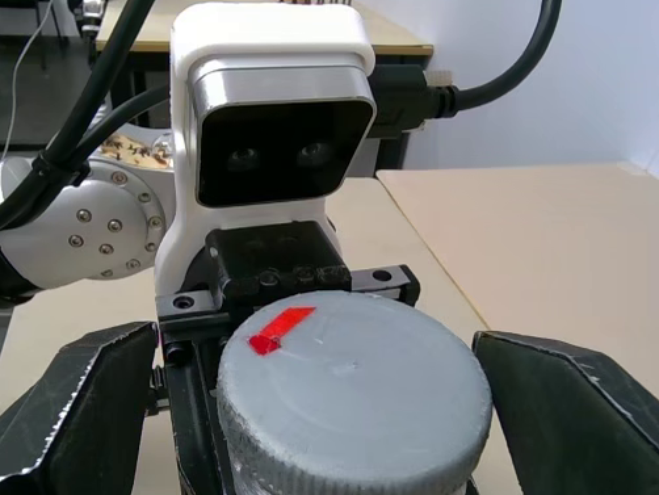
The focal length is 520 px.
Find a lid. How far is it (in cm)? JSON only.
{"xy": [352, 380], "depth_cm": 8.5}
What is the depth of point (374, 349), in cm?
9.2
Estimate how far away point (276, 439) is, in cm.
7.5
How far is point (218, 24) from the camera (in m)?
0.107
